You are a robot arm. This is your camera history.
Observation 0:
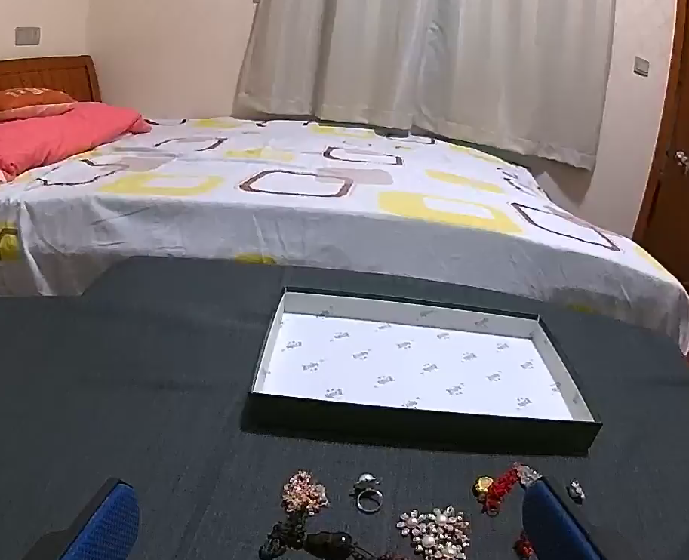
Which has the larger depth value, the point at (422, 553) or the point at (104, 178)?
the point at (104, 178)
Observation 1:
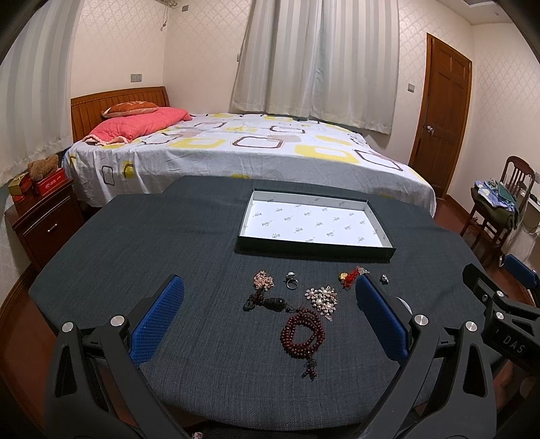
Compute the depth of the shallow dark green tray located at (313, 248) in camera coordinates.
~0.380 meters
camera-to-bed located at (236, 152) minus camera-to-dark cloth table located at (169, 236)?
~0.337 meters
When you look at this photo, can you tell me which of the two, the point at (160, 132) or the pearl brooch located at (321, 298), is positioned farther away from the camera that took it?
the point at (160, 132)
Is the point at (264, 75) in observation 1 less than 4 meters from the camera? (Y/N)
Y
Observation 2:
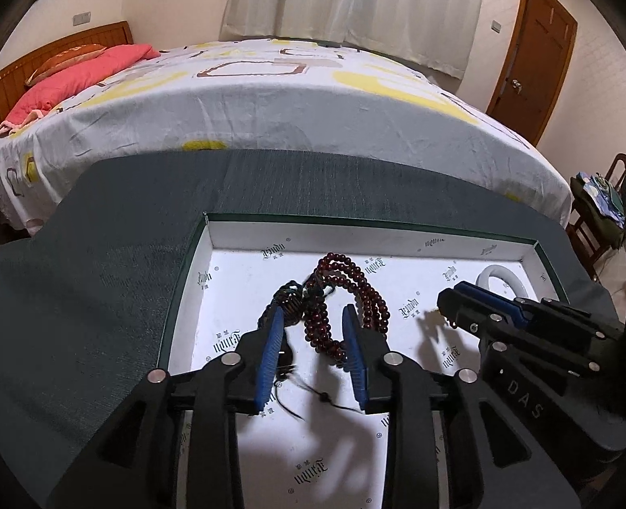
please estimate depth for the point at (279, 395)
~0.121 meters
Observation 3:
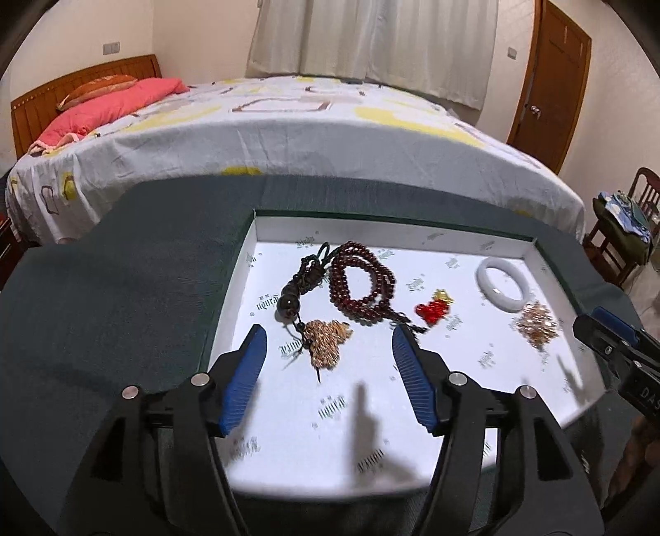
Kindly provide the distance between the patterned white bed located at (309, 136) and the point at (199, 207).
~0.208 meters
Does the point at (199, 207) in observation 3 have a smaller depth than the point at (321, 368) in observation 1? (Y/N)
N
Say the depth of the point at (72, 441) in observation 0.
~0.328 meters
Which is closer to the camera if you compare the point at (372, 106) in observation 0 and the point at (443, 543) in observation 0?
the point at (443, 543) in observation 0
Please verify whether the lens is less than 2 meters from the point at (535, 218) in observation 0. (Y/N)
Y
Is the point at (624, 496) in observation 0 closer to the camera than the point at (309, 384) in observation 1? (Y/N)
N
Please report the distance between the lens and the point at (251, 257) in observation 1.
~0.384 meters
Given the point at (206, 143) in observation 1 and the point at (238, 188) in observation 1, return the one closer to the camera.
the point at (238, 188) in observation 1
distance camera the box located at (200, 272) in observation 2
~0.150 meters
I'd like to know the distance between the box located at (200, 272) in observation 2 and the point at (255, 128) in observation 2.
~0.248 meters
